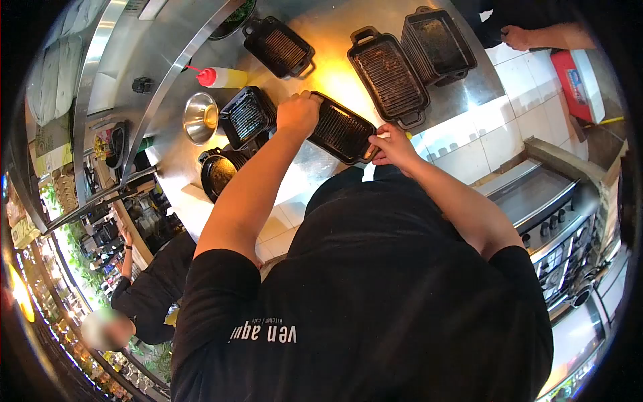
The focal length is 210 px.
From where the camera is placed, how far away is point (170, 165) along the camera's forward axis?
2.679 feet

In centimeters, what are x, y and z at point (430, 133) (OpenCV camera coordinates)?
(71.8, -45.0, 113.8)

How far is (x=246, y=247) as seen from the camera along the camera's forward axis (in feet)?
1.013

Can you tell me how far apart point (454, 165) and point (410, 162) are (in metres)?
1.024

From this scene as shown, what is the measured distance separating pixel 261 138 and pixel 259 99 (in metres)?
0.123

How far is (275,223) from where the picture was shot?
1643mm

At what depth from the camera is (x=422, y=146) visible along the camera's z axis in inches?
45.93

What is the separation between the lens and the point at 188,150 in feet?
2.432

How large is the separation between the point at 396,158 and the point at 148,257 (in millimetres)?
1698

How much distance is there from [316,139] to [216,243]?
0.421 m

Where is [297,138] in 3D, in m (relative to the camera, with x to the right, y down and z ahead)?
(-0.049, -0.143, 0.437)

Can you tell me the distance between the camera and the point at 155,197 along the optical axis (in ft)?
5.062

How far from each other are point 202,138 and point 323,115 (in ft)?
1.441

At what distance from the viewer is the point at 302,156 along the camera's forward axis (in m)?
0.624

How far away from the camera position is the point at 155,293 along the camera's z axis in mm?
894

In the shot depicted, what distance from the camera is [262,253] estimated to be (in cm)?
178.4

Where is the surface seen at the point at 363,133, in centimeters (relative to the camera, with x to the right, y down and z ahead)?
(12.3, -19.5, 54.1)
